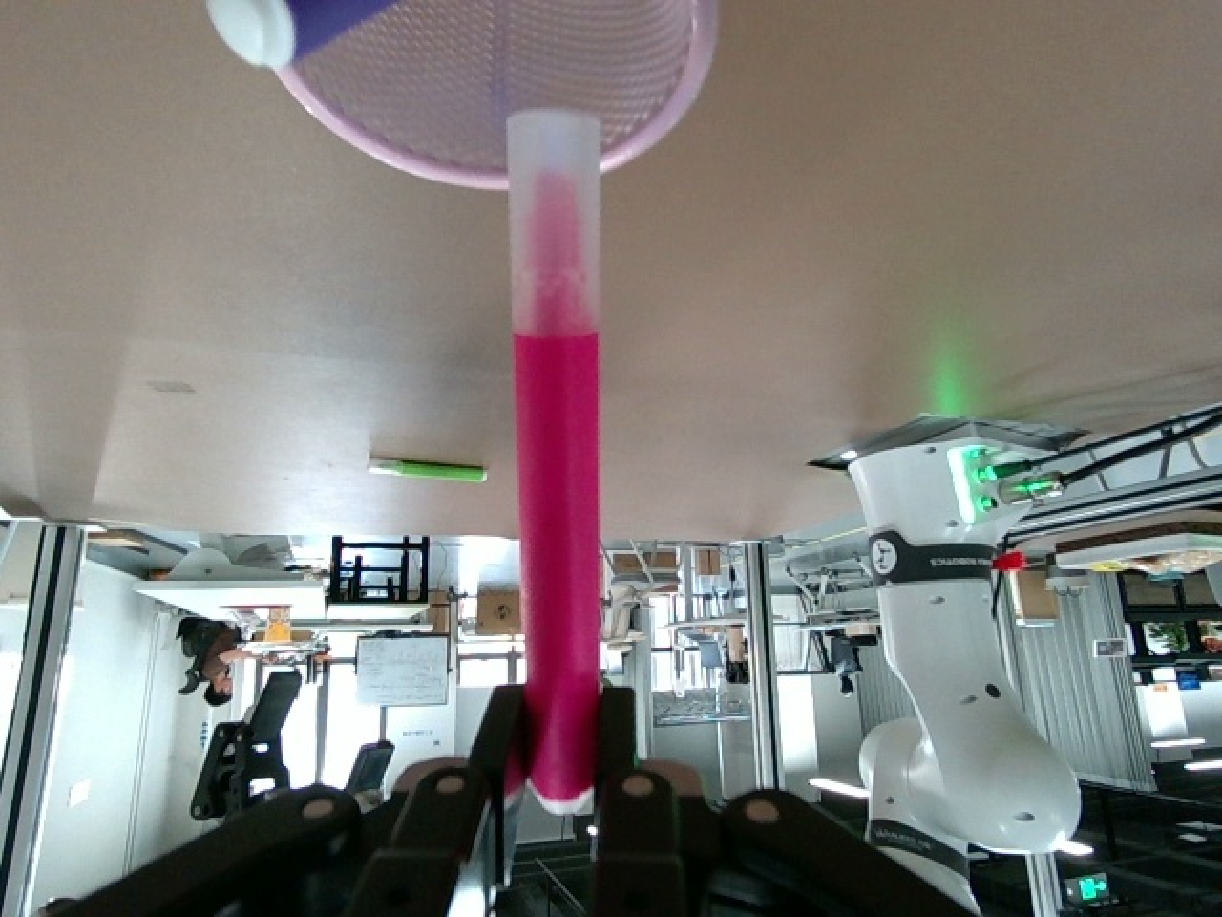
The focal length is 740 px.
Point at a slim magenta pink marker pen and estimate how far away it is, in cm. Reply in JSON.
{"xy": [556, 476], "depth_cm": 12.8}
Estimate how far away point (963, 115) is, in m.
0.306
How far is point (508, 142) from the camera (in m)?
0.117
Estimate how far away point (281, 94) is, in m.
0.282
